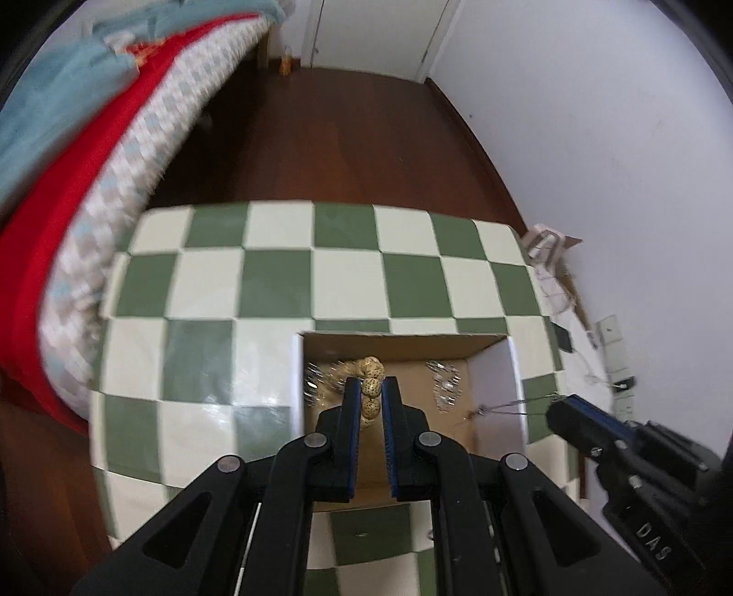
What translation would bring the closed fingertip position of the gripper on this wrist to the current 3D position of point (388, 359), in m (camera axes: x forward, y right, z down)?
(0.118, 0.018, 0.008)

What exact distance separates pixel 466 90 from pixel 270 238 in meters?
1.67

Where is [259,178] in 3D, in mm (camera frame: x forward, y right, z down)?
(864, -386, -469)

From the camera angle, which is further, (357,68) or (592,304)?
(357,68)

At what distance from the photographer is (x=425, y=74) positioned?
59.76 inches

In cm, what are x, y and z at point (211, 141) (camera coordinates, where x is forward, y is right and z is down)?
(89.3, -66.8, -71.9)

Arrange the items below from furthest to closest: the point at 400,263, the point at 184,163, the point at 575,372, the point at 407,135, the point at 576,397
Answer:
1. the point at 407,135
2. the point at 184,163
3. the point at 575,372
4. the point at 400,263
5. the point at 576,397

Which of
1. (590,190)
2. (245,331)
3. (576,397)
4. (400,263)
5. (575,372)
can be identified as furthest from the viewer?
(590,190)

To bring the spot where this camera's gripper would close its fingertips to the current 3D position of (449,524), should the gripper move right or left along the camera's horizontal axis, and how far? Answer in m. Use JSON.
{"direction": "right", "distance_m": 0.018}

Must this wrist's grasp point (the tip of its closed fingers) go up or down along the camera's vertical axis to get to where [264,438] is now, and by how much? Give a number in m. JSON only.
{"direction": "down", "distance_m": 0.072}

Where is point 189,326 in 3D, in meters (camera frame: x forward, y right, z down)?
(0.224, -0.168, 0.014)

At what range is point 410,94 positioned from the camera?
57.12 inches

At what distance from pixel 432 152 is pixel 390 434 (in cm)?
137.8

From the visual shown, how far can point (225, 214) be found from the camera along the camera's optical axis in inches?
10.98

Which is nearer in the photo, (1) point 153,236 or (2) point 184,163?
(1) point 153,236

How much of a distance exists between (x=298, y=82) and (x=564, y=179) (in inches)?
60.02

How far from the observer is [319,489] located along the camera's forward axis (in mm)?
62

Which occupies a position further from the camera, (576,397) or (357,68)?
(357,68)

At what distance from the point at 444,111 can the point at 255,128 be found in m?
1.20

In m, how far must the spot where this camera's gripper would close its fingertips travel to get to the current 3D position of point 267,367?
0.13

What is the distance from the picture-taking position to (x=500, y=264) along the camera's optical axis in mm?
348

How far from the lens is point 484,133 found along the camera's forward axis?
3.754ft

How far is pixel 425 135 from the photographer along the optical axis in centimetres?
122.7

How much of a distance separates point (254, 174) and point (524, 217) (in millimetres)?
1070

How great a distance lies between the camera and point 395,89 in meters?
1.43

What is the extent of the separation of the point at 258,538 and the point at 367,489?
0.19 meters

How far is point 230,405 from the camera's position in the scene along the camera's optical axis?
21.0cm
